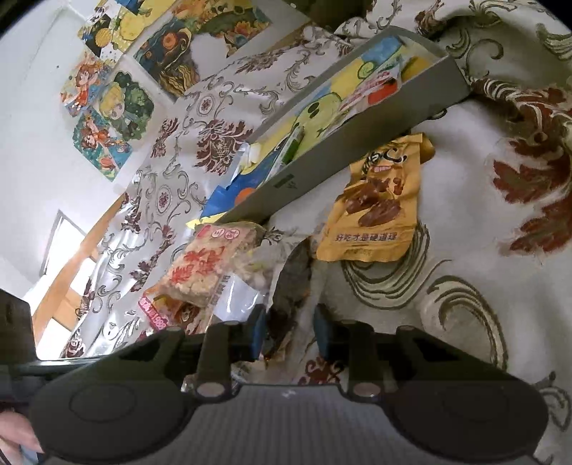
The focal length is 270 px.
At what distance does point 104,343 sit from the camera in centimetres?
31.9

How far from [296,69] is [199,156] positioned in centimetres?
29.9

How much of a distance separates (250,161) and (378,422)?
1.549ft

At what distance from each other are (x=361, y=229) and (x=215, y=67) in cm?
108.7

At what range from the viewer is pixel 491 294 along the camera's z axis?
0.082 m

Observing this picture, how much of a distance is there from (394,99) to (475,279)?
0.140 metres

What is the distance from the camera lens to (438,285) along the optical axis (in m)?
0.106

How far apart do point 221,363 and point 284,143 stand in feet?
1.297

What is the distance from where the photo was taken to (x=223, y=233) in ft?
0.880

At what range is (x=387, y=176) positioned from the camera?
156 mm

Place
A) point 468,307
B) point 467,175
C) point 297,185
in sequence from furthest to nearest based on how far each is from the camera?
point 297,185, point 467,175, point 468,307

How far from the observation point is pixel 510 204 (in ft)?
0.297

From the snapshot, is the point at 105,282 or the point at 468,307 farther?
the point at 105,282

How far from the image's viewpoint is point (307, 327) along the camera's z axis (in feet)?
0.499

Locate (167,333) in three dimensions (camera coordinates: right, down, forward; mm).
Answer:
(-43, 30, 83)

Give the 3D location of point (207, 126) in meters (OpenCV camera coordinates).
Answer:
(-0.201, -0.302, 0.583)

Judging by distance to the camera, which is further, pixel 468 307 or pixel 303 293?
pixel 303 293

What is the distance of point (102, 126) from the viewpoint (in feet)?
3.132

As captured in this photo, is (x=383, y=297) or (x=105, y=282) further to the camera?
(x=105, y=282)

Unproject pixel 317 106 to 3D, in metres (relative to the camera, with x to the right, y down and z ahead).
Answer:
(0.045, -0.226, 0.377)

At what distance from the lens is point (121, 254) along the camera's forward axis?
0.563 metres

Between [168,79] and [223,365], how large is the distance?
1218 mm

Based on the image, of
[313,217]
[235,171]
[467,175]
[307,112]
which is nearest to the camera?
[467,175]
